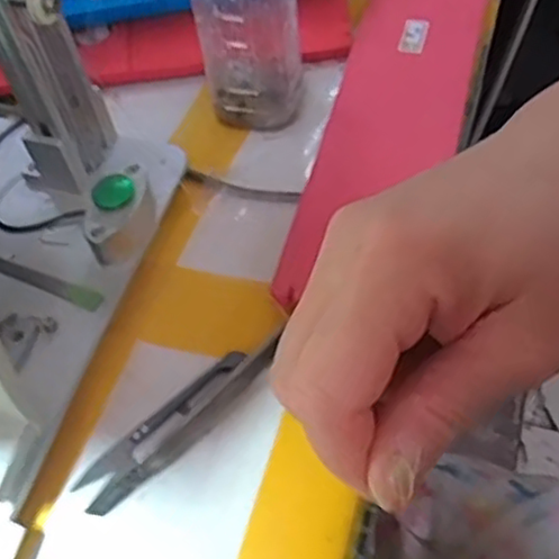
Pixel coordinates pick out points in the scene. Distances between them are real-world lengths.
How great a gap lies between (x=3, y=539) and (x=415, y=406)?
0.738ft

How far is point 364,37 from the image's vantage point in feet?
1.679

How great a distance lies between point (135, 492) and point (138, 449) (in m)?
0.021

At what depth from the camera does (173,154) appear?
1.491 feet

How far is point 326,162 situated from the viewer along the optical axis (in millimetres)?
448

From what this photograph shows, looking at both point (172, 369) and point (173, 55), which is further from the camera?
point (173, 55)

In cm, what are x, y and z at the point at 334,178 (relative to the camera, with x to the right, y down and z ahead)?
(3.3, -6.1, 44.3)

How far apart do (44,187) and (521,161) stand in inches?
12.79

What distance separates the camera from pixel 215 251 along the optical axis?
42.5 centimetres

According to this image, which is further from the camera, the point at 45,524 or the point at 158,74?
the point at 158,74

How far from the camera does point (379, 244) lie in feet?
0.567

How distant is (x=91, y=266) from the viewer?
1.333ft

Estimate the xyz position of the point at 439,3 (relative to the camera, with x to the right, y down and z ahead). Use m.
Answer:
(0.111, -0.191, 0.507)

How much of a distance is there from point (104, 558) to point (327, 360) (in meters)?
0.215

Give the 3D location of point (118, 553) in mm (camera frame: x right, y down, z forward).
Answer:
(-72, 122, 337)

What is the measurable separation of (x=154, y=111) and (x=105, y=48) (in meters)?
0.062

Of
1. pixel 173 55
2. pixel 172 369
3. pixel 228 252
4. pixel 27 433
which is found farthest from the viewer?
pixel 173 55

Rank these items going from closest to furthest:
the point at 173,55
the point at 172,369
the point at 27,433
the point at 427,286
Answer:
1. the point at 427,286
2. the point at 27,433
3. the point at 172,369
4. the point at 173,55

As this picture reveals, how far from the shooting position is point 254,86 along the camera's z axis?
455 mm

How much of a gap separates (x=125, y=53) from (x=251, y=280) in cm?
21.8

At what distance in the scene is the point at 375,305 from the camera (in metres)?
0.170

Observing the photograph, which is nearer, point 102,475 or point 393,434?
point 393,434

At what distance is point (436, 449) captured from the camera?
0.178m
